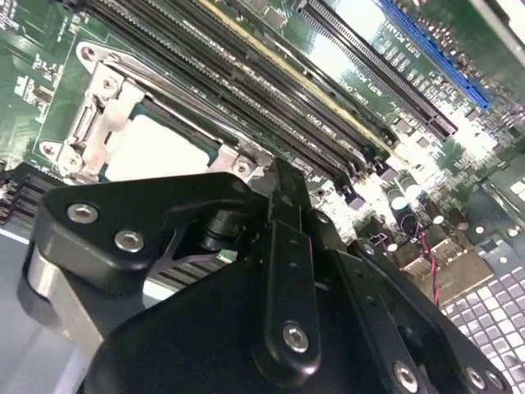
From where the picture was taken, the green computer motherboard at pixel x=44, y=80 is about 14.3cm away.
